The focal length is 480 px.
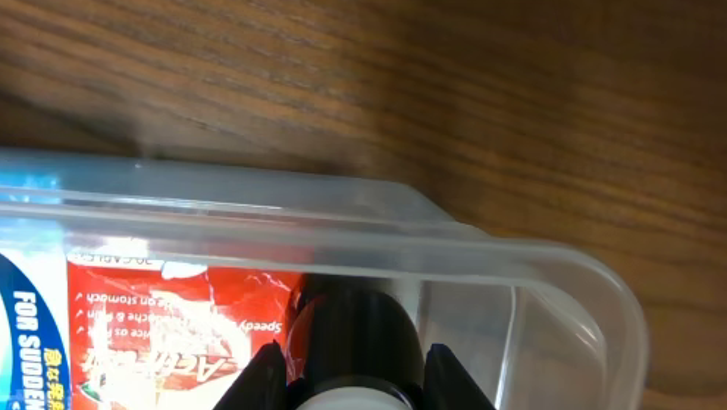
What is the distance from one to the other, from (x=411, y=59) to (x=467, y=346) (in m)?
0.108

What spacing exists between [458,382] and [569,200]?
12.3cm

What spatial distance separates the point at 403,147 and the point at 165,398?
11.0cm

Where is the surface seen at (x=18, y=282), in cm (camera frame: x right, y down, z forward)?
(-9.7, 2.2, 13.2)

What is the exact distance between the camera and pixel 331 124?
0.164 metres

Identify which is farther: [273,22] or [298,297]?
[273,22]

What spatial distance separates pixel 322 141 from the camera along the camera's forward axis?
165mm

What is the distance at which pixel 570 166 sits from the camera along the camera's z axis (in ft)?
0.576

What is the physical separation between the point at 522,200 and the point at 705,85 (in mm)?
77

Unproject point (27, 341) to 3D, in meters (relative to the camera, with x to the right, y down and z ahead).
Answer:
(-0.098, 0.040, 0.136)

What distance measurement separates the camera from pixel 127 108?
0.515 ft

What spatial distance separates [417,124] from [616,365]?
0.129 metres

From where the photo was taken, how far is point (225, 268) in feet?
0.425

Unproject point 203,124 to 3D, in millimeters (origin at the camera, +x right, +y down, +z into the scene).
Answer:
(-54, -27, 160)

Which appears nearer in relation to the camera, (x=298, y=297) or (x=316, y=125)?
(x=298, y=297)

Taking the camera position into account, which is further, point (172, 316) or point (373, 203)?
point (373, 203)

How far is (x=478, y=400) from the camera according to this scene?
70 mm

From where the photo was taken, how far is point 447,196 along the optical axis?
0.570ft

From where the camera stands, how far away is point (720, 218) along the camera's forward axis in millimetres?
186

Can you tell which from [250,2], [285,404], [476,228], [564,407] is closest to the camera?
[285,404]

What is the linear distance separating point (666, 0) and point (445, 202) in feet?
0.334

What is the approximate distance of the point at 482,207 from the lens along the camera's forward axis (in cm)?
17.6

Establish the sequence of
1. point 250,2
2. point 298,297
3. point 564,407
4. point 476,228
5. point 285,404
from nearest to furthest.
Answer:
point 285,404 < point 298,297 < point 250,2 < point 476,228 < point 564,407
